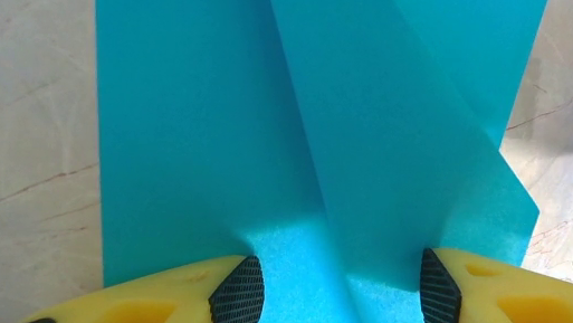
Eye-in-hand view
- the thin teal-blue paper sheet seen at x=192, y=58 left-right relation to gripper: left
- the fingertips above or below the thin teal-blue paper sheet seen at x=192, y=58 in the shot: below
